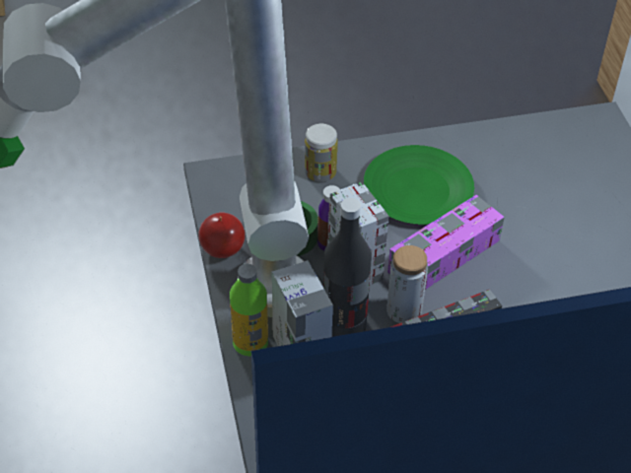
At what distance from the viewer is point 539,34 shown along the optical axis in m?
4.006

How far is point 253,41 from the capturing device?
1564mm

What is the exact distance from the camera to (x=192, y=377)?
9.908 feet

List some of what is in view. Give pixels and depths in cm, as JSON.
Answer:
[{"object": "plate", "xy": [418, 182], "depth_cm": 220.4}, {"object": "box", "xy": [455, 237], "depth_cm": 202.8}]

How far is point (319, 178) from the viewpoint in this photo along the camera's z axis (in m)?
2.192

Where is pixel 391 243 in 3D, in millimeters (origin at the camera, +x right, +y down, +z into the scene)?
(140, 14, 2103)

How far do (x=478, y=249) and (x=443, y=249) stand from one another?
98 millimetres

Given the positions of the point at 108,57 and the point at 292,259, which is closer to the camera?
the point at 292,259

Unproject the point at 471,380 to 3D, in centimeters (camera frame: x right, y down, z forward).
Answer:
(18.6, 17.2, 136.3)

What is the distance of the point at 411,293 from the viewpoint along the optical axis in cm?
191.1

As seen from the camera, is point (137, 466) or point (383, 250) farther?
point (137, 466)

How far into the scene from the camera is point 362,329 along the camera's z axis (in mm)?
1949

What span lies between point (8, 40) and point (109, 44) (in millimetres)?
132

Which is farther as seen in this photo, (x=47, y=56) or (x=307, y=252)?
(x=307, y=252)

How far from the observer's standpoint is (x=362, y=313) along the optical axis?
6.272 ft

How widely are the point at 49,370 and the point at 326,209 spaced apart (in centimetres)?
131.0

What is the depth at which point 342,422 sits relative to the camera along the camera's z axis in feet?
4.489

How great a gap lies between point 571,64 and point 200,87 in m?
1.257
